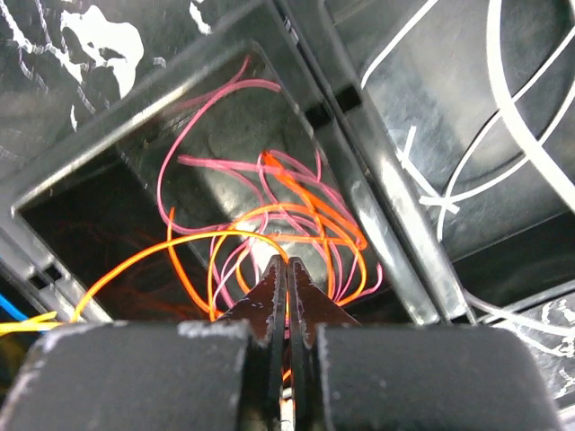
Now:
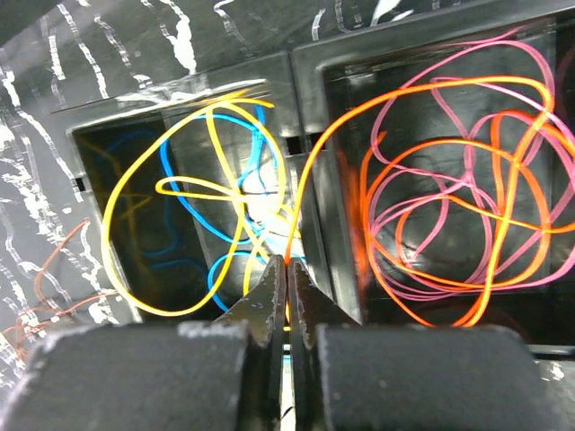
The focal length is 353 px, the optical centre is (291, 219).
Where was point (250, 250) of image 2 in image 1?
hidden
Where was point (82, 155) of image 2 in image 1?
moved
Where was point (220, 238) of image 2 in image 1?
hidden
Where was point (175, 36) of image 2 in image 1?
out of view
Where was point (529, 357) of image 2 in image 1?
on the gripper
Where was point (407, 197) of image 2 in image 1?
[238, 246]
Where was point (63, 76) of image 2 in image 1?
out of view
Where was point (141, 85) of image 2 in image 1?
out of view
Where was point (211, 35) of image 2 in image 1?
out of view
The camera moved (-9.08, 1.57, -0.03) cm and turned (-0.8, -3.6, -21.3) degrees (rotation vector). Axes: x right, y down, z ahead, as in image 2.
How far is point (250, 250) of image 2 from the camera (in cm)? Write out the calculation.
Same point in image 1: hidden, so can't triangulate
Depth by eye ≈ 24.9 cm
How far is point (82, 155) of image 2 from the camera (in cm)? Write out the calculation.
Same point in image 1: it moved, so can't triangulate
Depth by eye ≈ 17.1 cm
